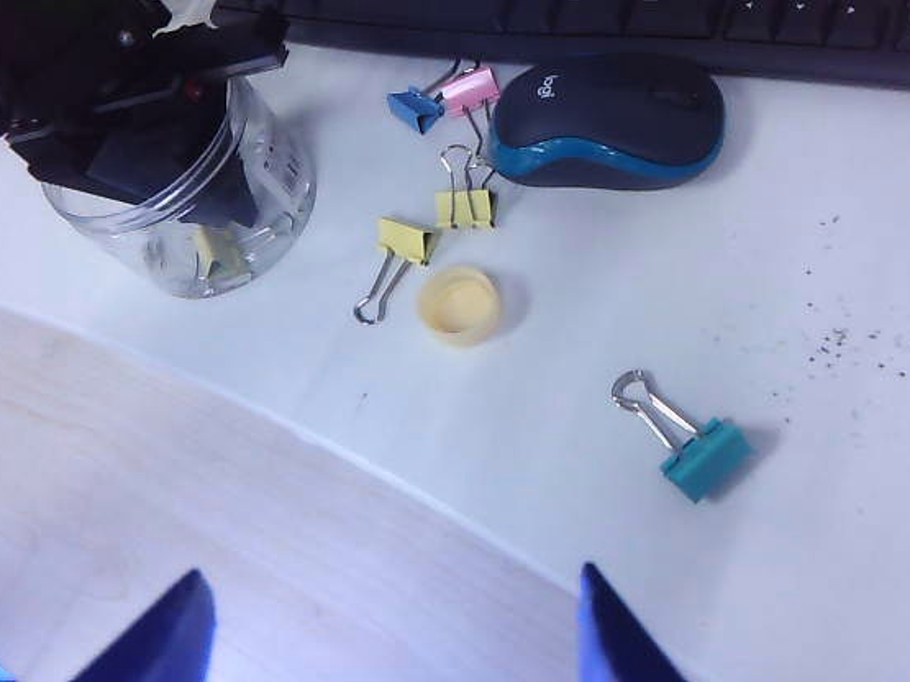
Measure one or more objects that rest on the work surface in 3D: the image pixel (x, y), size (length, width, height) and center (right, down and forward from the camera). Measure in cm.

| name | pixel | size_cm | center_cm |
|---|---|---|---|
| black computer mouse | [618, 122] | [8.9, 5.1, 3.8] | [6.2, -8.9, 30.0] |

